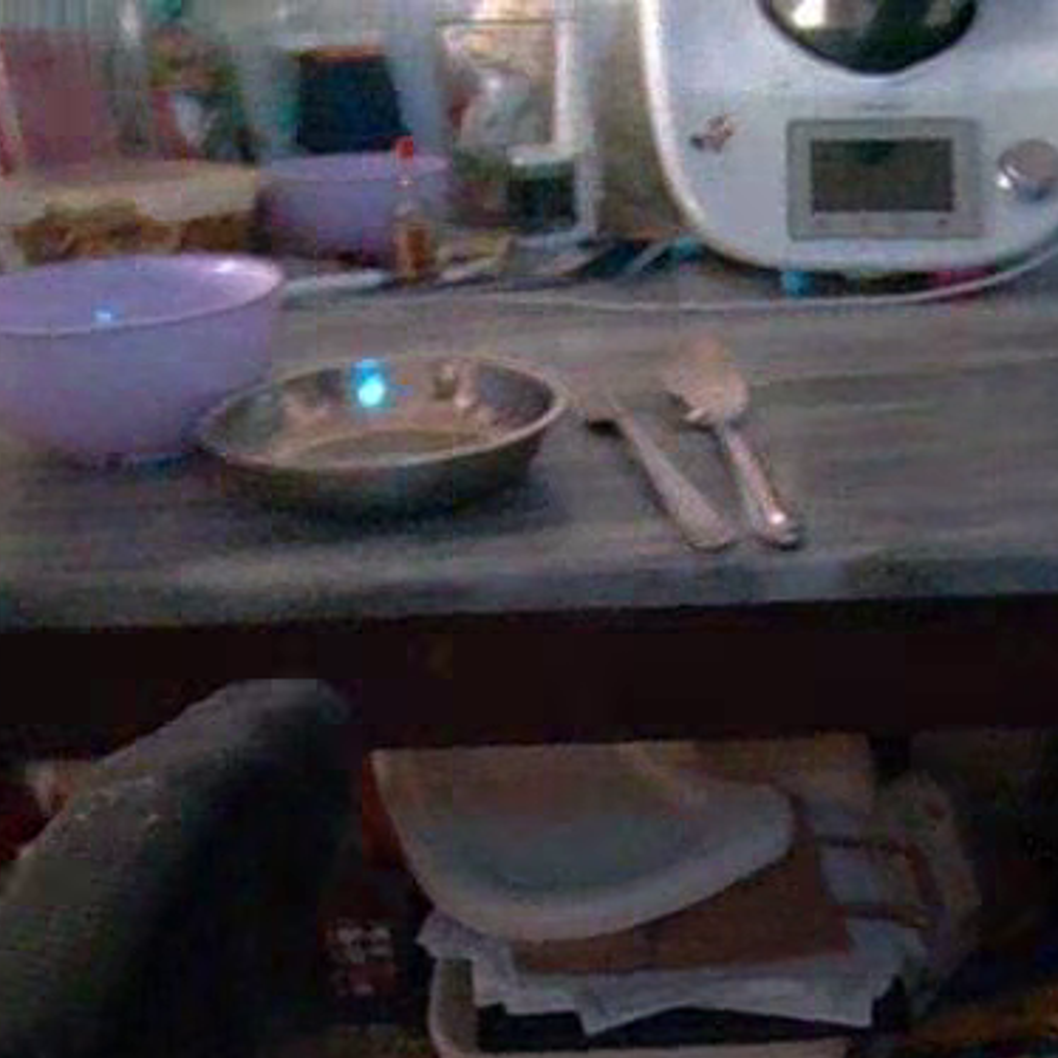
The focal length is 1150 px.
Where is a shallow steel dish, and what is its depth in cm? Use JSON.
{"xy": [360, 422], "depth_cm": 48.9}
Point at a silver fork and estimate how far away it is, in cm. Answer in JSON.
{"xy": [700, 521], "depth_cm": 42.2}
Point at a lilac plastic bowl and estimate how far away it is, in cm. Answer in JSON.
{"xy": [97, 360], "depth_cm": 42.7}
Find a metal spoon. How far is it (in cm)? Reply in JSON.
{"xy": [705, 380], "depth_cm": 52.6}
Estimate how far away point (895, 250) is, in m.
0.72
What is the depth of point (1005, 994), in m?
1.00
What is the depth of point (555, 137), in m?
0.89
